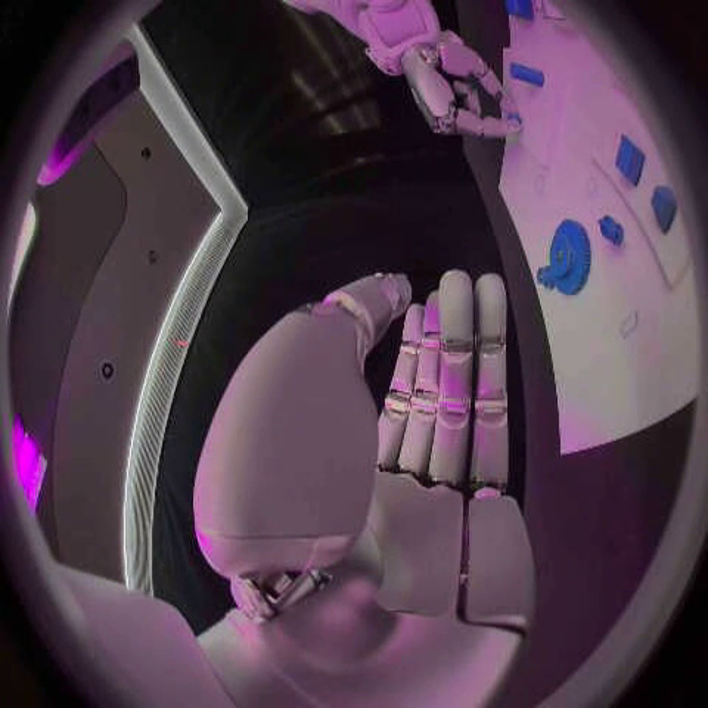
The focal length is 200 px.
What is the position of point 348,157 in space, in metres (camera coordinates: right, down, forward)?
(-0.051, -1.027, 1.060)

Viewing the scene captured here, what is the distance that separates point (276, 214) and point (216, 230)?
62.1 centimetres

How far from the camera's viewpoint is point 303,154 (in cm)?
110.6

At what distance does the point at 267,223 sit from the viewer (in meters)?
1.307

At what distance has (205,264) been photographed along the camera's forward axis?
4.395ft

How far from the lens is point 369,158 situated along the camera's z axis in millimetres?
1031

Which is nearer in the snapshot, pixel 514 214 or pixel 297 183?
pixel 514 214

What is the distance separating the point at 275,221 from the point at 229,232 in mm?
564

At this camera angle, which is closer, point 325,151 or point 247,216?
point 325,151

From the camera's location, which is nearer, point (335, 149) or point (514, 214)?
point (514, 214)

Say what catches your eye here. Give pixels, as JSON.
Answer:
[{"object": "gear", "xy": [567, 252]}]

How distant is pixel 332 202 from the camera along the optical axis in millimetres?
1050

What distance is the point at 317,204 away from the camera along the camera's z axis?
3.633 ft

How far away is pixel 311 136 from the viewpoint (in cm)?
99.7

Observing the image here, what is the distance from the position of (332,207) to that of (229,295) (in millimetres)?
862

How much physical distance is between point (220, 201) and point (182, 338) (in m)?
1.012

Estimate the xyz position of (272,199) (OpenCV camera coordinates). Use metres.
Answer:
(-0.717, -1.056, 1.424)

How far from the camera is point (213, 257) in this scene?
1.374 metres
